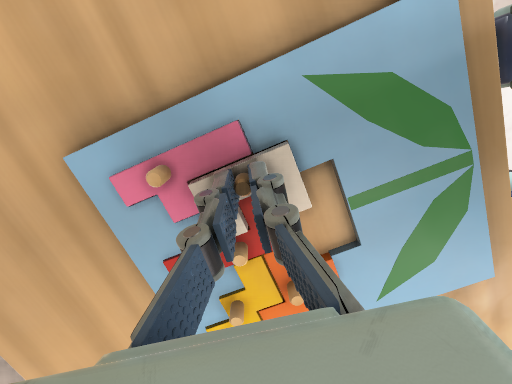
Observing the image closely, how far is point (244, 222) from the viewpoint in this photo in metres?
0.206

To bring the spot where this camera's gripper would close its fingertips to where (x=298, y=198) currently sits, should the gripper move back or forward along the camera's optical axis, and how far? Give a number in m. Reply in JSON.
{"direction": "forward", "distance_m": 0.025}

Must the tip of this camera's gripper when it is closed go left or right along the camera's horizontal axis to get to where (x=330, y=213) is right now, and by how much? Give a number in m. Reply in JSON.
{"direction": "right", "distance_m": 0.074}

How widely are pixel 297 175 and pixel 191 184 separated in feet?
0.267

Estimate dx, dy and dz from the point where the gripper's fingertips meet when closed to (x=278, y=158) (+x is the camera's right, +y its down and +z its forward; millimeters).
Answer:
(25, -25, 15)

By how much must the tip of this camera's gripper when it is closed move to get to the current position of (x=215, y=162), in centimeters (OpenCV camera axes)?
(-2.3, -2.3, 2.2)

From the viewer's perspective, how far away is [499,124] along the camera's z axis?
0.207 metres

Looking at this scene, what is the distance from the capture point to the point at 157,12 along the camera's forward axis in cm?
17.9

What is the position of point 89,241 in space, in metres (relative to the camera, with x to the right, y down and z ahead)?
(-0.158, 0.047, 0.237)

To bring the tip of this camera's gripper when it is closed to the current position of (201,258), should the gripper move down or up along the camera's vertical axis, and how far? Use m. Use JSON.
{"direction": "down", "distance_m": 0.028}

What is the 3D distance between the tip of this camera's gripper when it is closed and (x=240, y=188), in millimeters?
4

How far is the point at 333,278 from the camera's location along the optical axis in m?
0.081

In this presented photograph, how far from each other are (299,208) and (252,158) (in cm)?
5.5

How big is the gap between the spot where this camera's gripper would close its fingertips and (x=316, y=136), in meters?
0.072

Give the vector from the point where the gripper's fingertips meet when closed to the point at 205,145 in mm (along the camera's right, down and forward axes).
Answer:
(-29, -35, 18)

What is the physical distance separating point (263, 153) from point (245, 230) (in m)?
0.065

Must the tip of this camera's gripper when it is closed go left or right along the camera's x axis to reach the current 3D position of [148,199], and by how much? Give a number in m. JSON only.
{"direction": "left", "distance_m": 0.079}

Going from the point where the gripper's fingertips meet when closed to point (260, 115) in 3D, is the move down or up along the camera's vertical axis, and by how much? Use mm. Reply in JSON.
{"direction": "up", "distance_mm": 57}

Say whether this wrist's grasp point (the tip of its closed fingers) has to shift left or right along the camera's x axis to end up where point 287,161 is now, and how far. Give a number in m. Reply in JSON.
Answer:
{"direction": "right", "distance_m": 0.032}

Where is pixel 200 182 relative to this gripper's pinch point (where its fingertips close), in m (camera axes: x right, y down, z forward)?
(-0.034, -0.007, 0.021)
